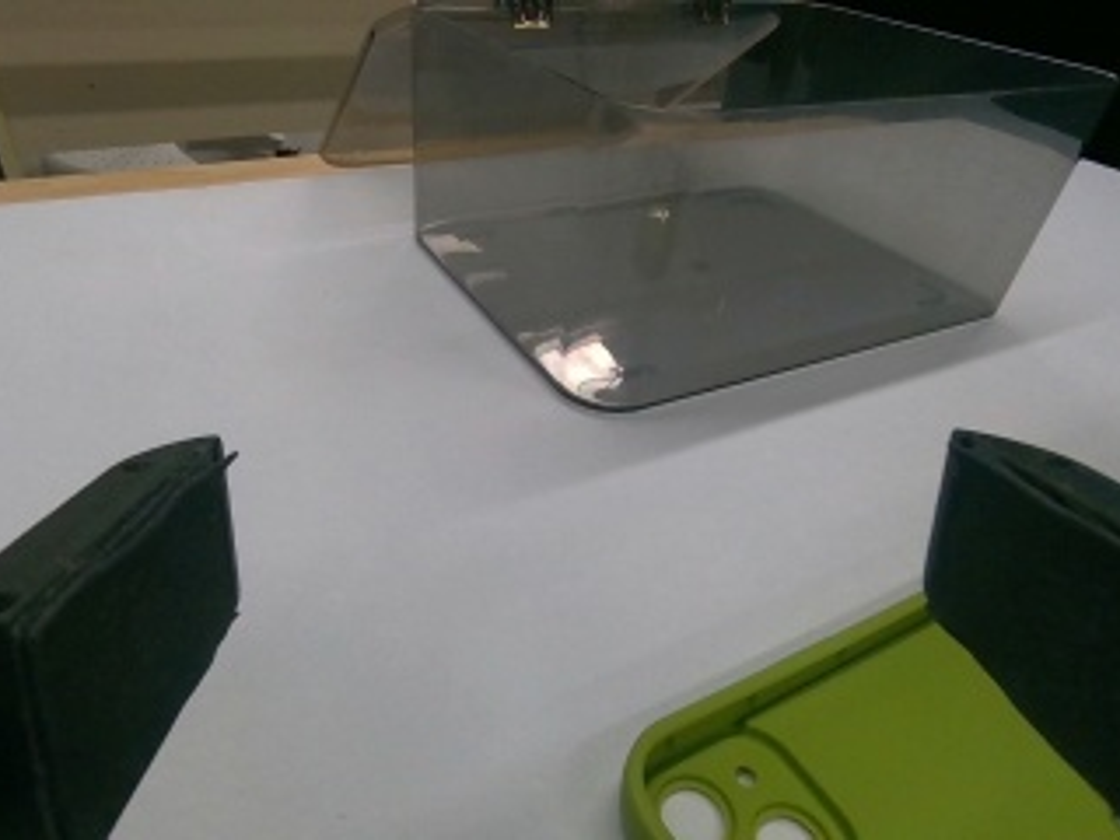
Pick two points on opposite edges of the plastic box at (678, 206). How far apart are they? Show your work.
True span ≈ 25.5 cm
Opposite edges: (418, 206), (1051, 206)
Span in the image = 1051 − 418 = 633 px
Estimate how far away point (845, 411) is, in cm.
26.7
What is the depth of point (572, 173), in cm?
21.6
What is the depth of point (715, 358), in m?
0.260
